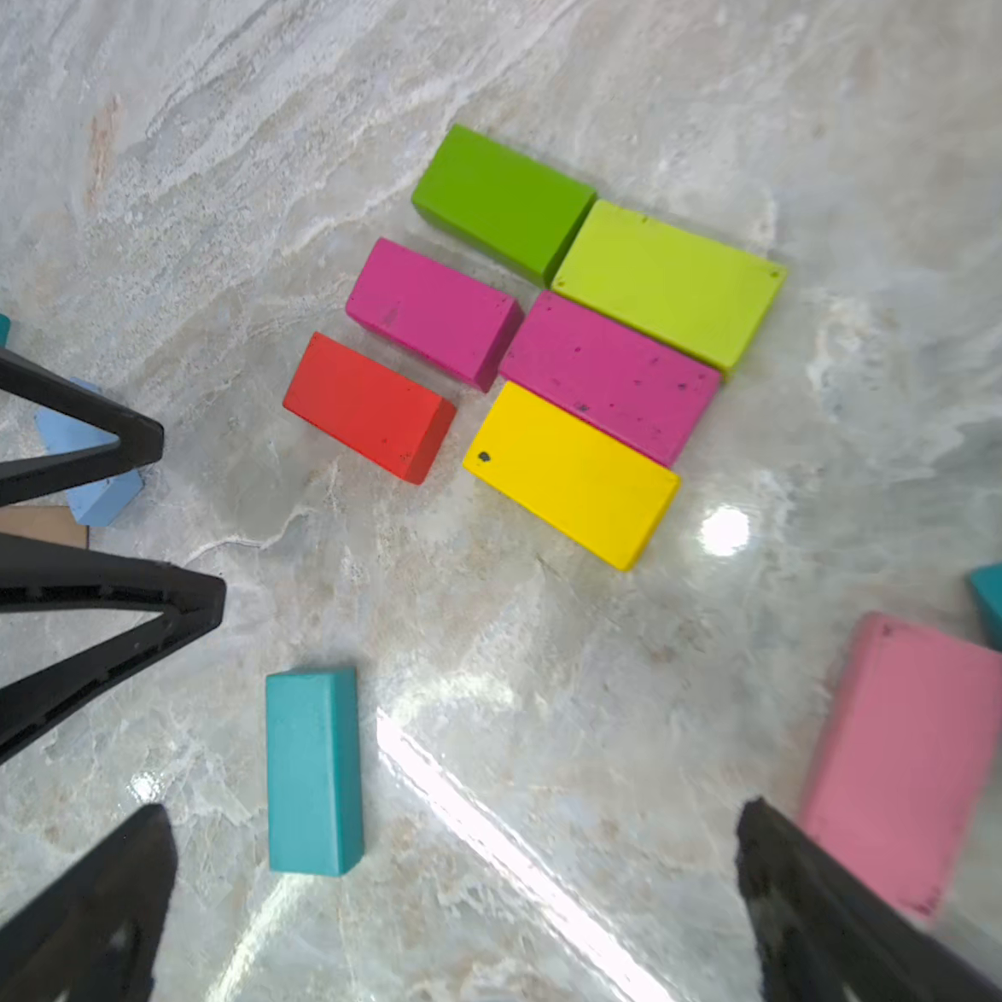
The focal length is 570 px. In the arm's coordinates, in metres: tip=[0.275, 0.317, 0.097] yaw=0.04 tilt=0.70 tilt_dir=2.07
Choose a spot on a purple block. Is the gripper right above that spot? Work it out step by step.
Purple block: pixel (639, 390)
Where the gripper would land: (568, 726)
Offset right in the picture ≈ 0.026 m
Offset up in the picture ≈ 0.093 m
Picture right, in the arm's axes = (cos(yaw), sin(yaw)) = (cos(0.04), sin(0.04)) = (0.999, 0.040)
Picture up, in the arm's axes = (-sin(yaw), cos(yaw)) = (-0.040, 0.999)
Move = offset right * picture right + offset up * picture up = 0.026 * (0.999, 0.040) + 0.093 * (-0.040, 0.999) = (0.022, 0.094) m
Target = tip + move = (0.275, 0.317) + (0.022, 0.094) = (0.297, 0.411) m
Length of the move = sqrt(0.022^2 + 0.094^2) = 0.097 m
Lined up (within 0.02 m)? 0.097 >= 0.02, so no
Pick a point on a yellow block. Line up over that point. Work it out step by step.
Yellow block: pixel (571, 472)
Where the gripper would land: (568, 726)
Offset right in the picture ≈ 0.005 m
Offset up in the picture ≈ 0.072 m
Picture right, in the arm's axes = (cos(yaw), sin(yaw)) = (cos(0.04), sin(0.04)) = (0.999, 0.040)
Picture up, in the arm's axes = (-sin(yaw), cos(yaw)) = (-0.040, 0.999)
Move = offset right * picture right + offset up * picture up = 0.005 * (0.999, 0.040) + 0.072 * (-0.040, 0.999) = (0.002, 0.072) m
Target = tip + move = (0.275, 0.317) + (0.002, 0.072) = (0.277, 0.389) m
Length of the move = sqrt(0.002^2 + 0.072^2) = 0.072 m
Lined up before moving (within 0.02 m)? 0.072 >= 0.02, so no
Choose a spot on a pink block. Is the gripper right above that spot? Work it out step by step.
Pink block: pixel (923, 696)
Where the gripper would land: (568, 726)
Offset right in the picture ≈ 0.088 m
Offset up in the picture ≈ 0.016 m
Picture right, in the arm's axes = (cos(yaw), sin(yaw)) = (cos(0.04), sin(0.04)) = (0.999, 0.040)
Picture up, in the arm's axes = (-sin(yaw), cos(yaw)) = (-0.040, 0.999)
Move = offset right * picture right + offset up * picture up = 0.088 * (0.999, 0.040) + 0.016 * (-0.040, 0.999) = (0.087, 0.020) m
Target = tip + move = (0.275, 0.317) + (0.087, 0.020) = (0.362, 0.337) m
Length of the move = sqrt(0.087^2 + 0.020^2) = 0.089 m
Lined up (within 0.02 m)? 0.089 >= 0.02, so no
